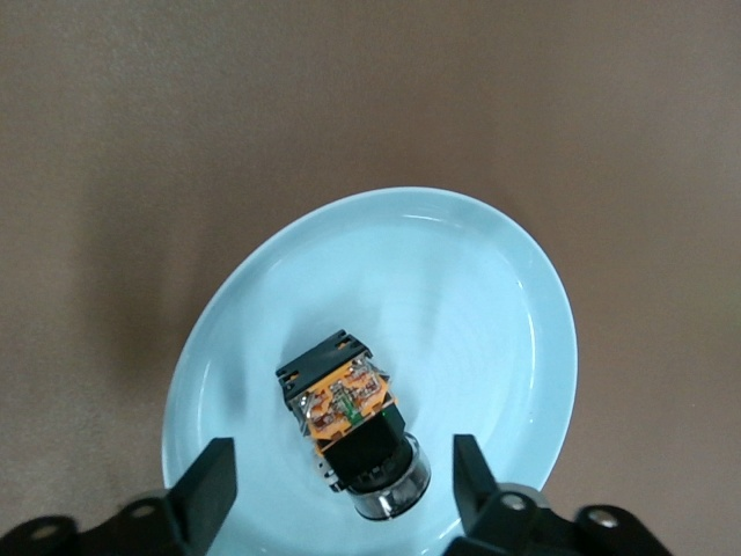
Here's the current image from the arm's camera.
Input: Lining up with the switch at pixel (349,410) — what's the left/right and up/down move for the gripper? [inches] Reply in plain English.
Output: To line the gripper up with the switch at pixel (349,410), it should move 0.1 inches right and 0.7 inches up.
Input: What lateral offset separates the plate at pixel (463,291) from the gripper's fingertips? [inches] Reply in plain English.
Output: The TCP must translate sideways to align with the plate at pixel (463,291), by 2.0 inches right.
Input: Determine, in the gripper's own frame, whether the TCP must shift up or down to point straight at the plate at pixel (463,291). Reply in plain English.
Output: In the gripper frame, pointing straight at the plate at pixel (463,291) requires the gripper to move up.
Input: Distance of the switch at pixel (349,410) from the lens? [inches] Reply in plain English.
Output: The switch at pixel (349,410) sits 6.2 inches from the camera.
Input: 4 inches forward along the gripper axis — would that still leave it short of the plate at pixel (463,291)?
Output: no
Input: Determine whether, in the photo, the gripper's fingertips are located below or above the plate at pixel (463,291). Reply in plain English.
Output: The gripper's fingertips appear below the plate at pixel (463,291) in the photo.
